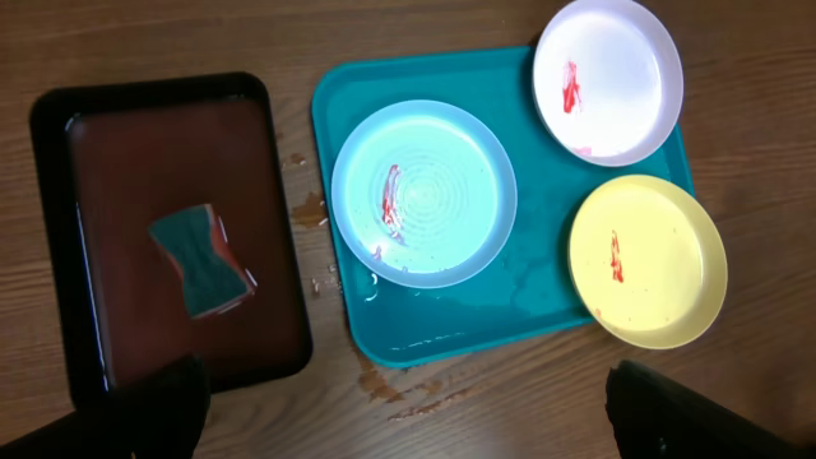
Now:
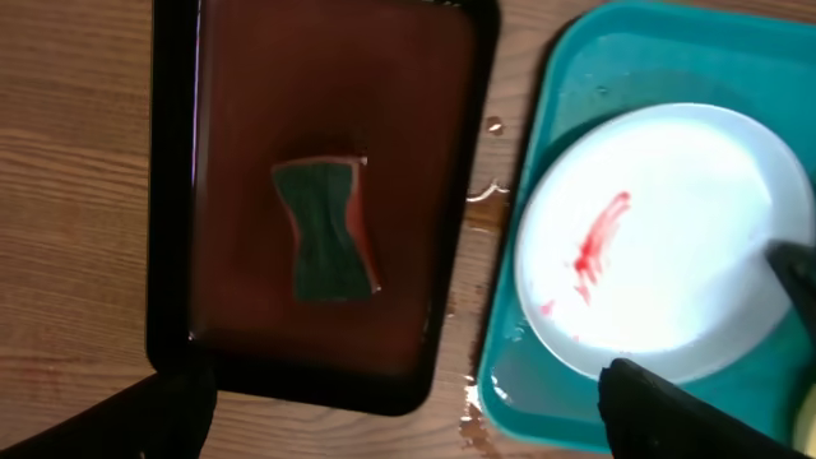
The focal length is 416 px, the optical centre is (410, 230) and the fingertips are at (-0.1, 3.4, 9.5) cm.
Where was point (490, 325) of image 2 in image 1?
[345, 290]
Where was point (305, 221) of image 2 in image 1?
[182, 255]
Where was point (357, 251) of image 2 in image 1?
[228, 265]
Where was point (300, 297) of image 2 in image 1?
[194, 313]
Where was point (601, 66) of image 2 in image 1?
[345, 105]
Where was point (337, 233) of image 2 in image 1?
[208, 256]
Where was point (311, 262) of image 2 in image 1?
[195, 283]
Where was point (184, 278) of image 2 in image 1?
[95, 341]
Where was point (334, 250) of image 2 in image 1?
[210, 269]
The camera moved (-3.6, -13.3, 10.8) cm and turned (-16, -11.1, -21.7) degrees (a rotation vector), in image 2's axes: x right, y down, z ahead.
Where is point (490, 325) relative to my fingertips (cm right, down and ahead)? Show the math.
Match in image 1: (345, 290)
Lens distortion: small
Without the rotation = (345, 290) rotated by (16, 11.1, 21.7) degrees = (429, 162)
Shift in y = 162 − 325 = -163 px
Pixels from centre = 162 − 230 = -68 px
Depth = (focal length × move down − pixels from centre × move ahead) ÷ shift = (416 × (-13.3) − (-68) × 10.8) ÷ (-163) = (-5532.8 − (-734.4)) ÷ (-163) = -4798.4 ÷ (-163) = 29.4 cm
Right of the camera = (x − centre x) × depth ÷ focal length = (490 − 410) × 29.4 ÷ 416 = 5.7 cm
Down from the camera = (y − centre y) × depth ÷ focal length = (325 − 230) × 29.4 ÷ 416 = 6.7 cm
From the fingertips = (right, down, depth) − fingertips = (5.7, 6.7, 29.4) − (-0.1, 3.4, 9.5) = (5.8, 3.3, 19.9) cm
Would the fingertips close on that exact spot? no
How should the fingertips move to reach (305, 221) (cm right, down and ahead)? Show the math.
Match in image 1: (182, 255)
Lens distortion: small
Without the rotation = (182, 255) rotated by (16, 11.1, 21.7) degrees = (296, 73)
Shift in y = 73 − 221 = -148 px
Pixels from centre = 73 − 230 = -157 px
Depth = (focal length × move down − pixels from centre × move ahead) ÷ shift = (416 × (-13.3) − (-157) × 10.8) ÷ (-148) = (-5532.8 − (-1695.6)) ÷ (-148) = -3837.2 ÷ (-148) = 25.9 cm
Right of the camera = (x − centre x) × depth ÷ focal length = (305 − 410) × 25.9 ÷ 416 = -6.5 cm
Down from the camera = (y − centre y) × depth ÷ focal length = (221 − 230) × 25.9 ÷ 416 = -0.6 cm
From the fingertips = (right, down, depth) − fingertips = (-6.5, -0.6, 25.9) − (-0.1, 3.4, 9.5) = (-6.4, -4.0, 16.4) cm
Would the fingertips close on that exact spot? no
